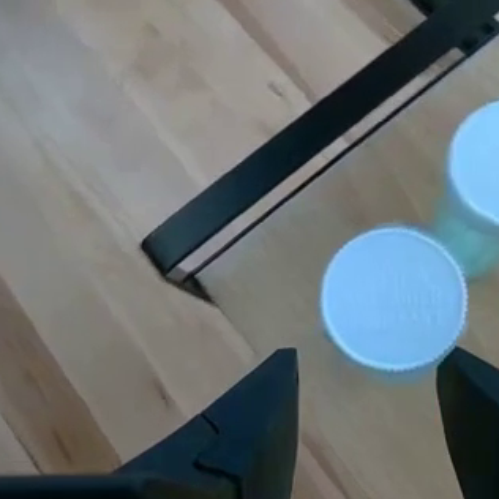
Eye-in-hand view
Question: Width across the white cap, please. Use centimetres.
Answer: 2.5 cm.

